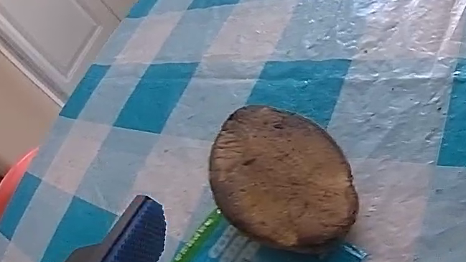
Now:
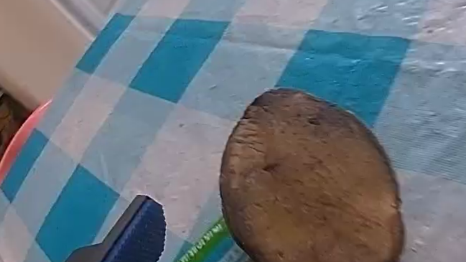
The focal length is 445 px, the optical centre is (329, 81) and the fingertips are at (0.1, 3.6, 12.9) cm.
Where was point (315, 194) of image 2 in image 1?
[286, 177]
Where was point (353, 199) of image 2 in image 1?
[315, 178]
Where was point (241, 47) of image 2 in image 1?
[211, 82]
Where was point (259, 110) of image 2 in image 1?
[234, 123]
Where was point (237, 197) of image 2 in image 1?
[225, 187]
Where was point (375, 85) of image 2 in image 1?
[325, 97]
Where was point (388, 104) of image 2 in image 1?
[336, 111]
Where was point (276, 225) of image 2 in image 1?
[259, 203]
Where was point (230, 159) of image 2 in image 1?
[215, 161]
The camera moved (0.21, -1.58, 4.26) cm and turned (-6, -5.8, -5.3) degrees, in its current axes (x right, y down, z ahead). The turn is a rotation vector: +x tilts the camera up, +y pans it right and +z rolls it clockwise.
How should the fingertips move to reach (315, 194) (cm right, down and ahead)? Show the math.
In image 1: (286, 177)
Lens distortion: small
Without the rotation = (286, 177) rotated by (6, 5.8, 5.3) degrees = (325, 127)
Disparity in y = 127 - 194 = -67 px
Pixels from centre = 127 - 81 = 46 px
Depth = (focal length * move down - pixels from centre * move ahead) / disparity = (445 * (-1.58) - 46 * 4.26) / (-67) = (-703.1 - 195.96) / (-67) = -899.06 / (-67) = 13.4 cm
Right of the camera = (x - centre x) * depth / focal length = (315 - 329) * 13.4 / 445 = -0.4 cm
Down from the camera = (y - centre y) * depth / focal length = (194 - 81) * 13.4 / 445 = 3.4 cm
Offset = (right, down, depth) - fingertips = (-0.4, 3.4, 13.4) - (0.1, 3.6, 12.9) = (-0.5, -0.2, 0.5) cm
If I closed now, would that point be between the fingertips? maybe
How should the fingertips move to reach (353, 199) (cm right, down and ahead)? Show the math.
In image 1: (315, 178)
Lens distortion: small
Without the rotation = (315, 178) rotated by (6, 5.8, 5.3) degrees = (353, 131)
Disparity in y = 131 - 199 = -68 px
Pixels from centre = 131 - 81 = 50 px
Depth = (focal length * move down - pixels from centre * move ahead) / disparity = (445 * (-1.58) - 50 * 4.26) / (-68) = (-703.1 - 213) / (-68) = -916.1 / (-68) = 13.5 cm
Right of the camera = (x - centre x) * depth / focal length = (353 - 329) * 13.5 / 445 = 0.7 cm
Down from the camera = (y - centre y) * depth / focal length = (199 - 81) * 13.5 / 445 = 3.6 cm
Offset = (right, down, depth) - fingertips = (0.7, 3.6, 13.5) - (0.1, 3.6, 12.9) = (0.6, 0.0, 0.6) cm
If I closed now, would that point be between the fingertips? maybe
